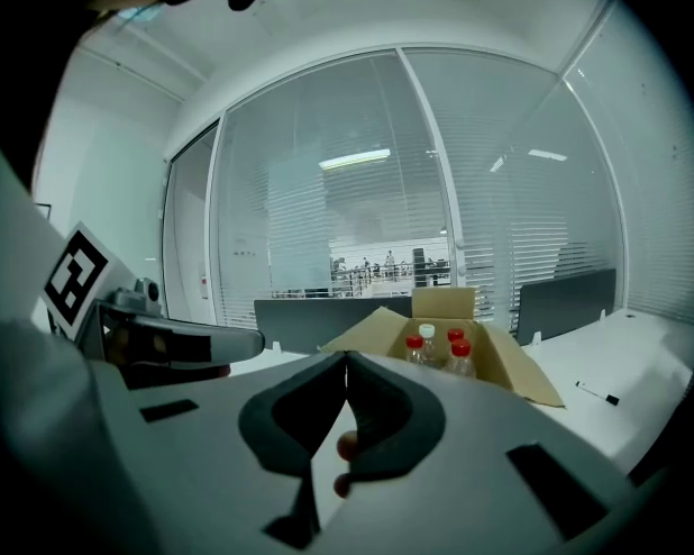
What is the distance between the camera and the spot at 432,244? 59.4 cm.
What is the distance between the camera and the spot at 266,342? 74.3 cm.
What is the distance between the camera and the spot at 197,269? 166.3 cm.
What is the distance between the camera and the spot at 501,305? 51.7 cm.
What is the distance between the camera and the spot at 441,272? 59.8 cm.
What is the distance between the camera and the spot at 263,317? 73.3 cm.
